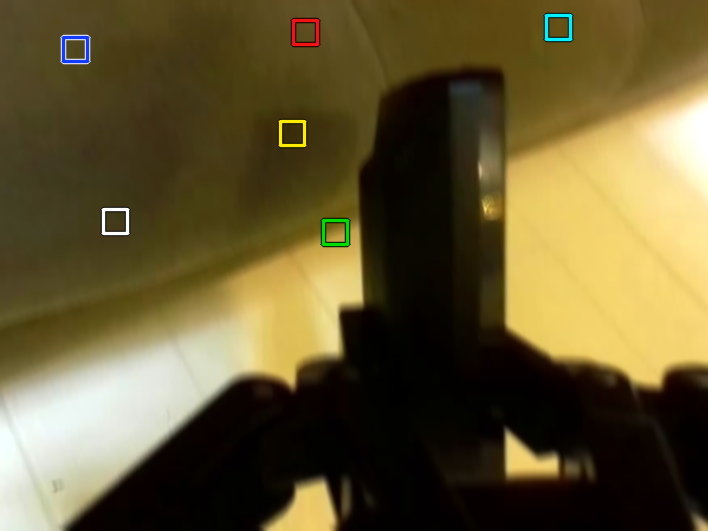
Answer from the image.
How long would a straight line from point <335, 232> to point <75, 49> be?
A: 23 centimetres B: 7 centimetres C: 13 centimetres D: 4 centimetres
A
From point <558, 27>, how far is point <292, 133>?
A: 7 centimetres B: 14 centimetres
B
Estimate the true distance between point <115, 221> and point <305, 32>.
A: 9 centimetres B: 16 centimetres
A
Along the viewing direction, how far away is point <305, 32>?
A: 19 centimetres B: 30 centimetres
A
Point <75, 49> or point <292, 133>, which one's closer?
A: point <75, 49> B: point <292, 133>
A
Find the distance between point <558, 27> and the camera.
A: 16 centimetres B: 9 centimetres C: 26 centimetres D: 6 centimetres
C
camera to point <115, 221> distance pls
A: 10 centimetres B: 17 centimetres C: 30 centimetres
B
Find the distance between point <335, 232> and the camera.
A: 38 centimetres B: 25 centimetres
A
